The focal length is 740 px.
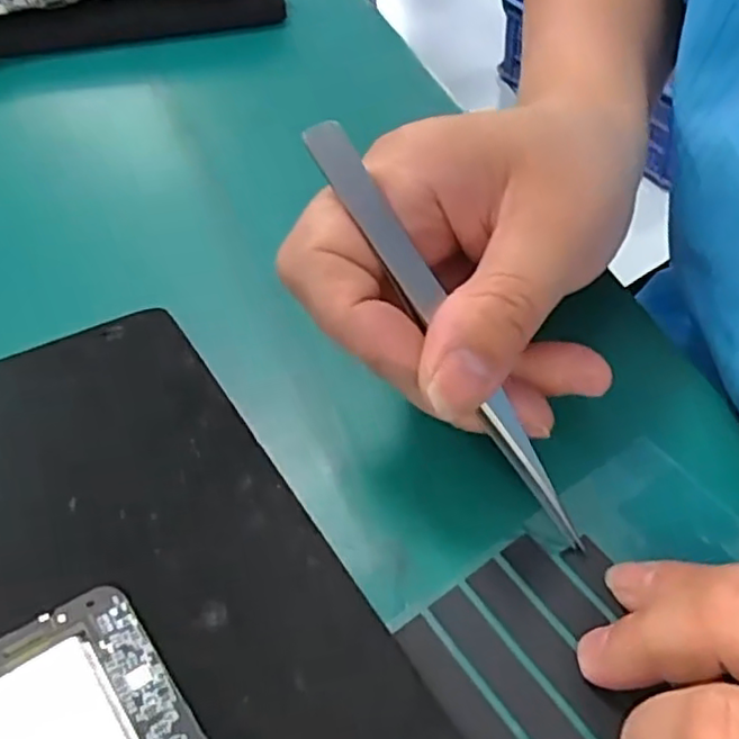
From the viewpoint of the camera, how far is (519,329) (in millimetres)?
169

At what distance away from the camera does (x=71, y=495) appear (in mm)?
197

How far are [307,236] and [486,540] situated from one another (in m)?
0.093

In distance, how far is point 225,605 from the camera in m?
0.177

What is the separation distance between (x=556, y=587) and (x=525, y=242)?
8.9cm

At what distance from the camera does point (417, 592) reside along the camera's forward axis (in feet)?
0.617

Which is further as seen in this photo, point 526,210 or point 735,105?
point 735,105

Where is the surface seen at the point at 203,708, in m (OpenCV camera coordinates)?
(-0.035, 0.072, 0.161)

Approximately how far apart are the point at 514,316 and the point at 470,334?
1.1 centimetres

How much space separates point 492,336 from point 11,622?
124mm

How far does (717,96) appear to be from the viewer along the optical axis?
210 millimetres

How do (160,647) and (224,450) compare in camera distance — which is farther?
(224,450)

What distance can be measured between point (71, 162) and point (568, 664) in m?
0.320

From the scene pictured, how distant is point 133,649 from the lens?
167mm

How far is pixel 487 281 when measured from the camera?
17.2 cm

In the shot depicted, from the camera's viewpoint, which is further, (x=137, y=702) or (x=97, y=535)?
(x=97, y=535)

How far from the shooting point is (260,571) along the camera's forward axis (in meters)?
0.182

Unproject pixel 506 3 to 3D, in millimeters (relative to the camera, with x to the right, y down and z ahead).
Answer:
(276, -723, 1435)

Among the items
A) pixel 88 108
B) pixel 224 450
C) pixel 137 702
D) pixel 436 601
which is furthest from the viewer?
pixel 88 108

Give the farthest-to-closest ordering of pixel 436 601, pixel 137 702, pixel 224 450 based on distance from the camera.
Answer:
pixel 224 450 > pixel 436 601 > pixel 137 702

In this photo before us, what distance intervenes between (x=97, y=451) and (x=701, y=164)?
0.638 feet

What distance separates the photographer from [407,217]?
182 millimetres

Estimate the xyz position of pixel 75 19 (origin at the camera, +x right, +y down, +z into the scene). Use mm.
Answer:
(-135, -164, 361)
